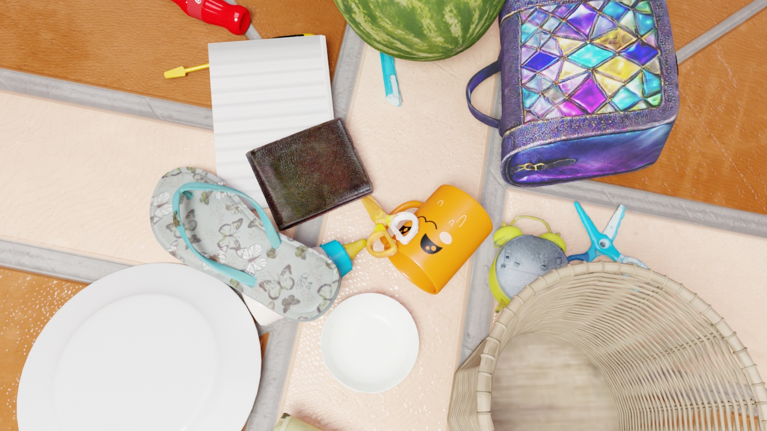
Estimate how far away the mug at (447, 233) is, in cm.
61.5
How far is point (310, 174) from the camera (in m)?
0.618
